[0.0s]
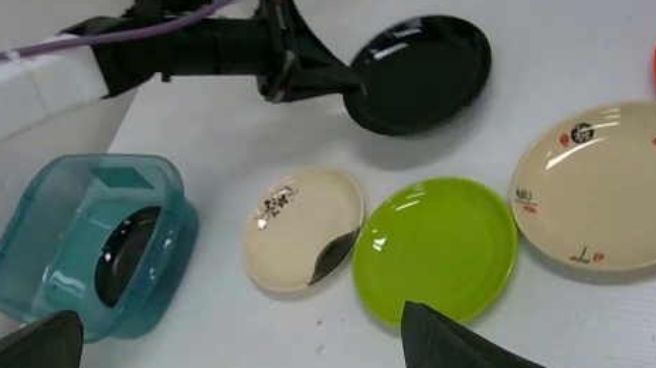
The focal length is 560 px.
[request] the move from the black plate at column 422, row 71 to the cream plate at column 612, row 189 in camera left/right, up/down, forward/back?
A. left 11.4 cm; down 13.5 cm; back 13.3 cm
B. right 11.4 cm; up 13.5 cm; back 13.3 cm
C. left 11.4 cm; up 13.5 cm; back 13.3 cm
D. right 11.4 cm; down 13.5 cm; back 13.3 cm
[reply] D
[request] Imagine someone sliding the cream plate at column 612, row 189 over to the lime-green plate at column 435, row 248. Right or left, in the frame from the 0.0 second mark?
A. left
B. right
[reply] A
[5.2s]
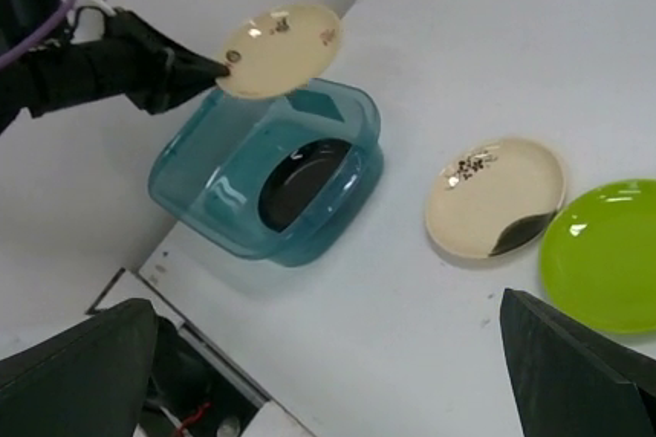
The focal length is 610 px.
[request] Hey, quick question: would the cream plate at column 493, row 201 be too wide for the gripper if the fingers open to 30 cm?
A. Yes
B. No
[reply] B
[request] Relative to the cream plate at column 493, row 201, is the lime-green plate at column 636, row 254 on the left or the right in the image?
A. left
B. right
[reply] B
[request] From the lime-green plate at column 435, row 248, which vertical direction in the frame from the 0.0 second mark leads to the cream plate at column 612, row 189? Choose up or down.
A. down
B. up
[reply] B
